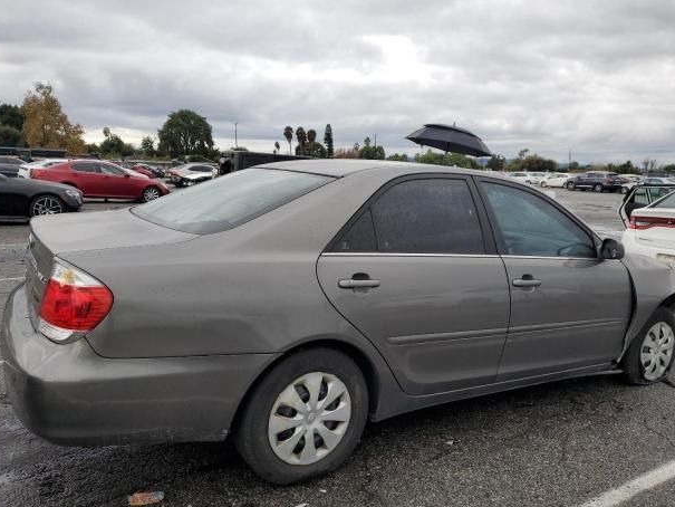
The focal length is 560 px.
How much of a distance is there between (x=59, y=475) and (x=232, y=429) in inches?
36.0

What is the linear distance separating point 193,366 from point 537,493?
173 cm

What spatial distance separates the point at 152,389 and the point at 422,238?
1524 mm

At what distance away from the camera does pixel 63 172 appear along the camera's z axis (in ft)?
61.2

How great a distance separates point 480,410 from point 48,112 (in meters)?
76.2

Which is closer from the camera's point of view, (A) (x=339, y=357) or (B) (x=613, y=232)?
(A) (x=339, y=357)

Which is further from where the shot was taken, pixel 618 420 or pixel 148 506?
pixel 618 420

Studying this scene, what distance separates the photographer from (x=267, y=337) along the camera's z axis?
243cm

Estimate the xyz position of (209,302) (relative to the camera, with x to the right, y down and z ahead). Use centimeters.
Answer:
(-53, 20, 233)

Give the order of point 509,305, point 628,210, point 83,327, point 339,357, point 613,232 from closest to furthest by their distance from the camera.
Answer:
1. point 83,327
2. point 339,357
3. point 509,305
4. point 628,210
5. point 613,232

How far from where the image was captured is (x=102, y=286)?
221 centimetres

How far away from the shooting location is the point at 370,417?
2876 mm

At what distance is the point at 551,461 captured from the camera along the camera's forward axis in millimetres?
2998

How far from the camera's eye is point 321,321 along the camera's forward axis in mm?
2531

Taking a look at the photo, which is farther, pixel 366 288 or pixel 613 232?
pixel 613 232

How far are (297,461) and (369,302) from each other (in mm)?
810

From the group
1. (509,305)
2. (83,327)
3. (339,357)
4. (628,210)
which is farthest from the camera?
(628,210)

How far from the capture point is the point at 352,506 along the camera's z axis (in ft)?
8.33

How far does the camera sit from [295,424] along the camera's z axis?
2575mm

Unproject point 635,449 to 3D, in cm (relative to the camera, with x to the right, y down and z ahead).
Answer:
(168, 111, 317)

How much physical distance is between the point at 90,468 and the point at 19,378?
30.3 inches

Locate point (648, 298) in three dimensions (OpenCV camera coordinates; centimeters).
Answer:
(214, 31, 384)

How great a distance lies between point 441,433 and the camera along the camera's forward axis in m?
3.28
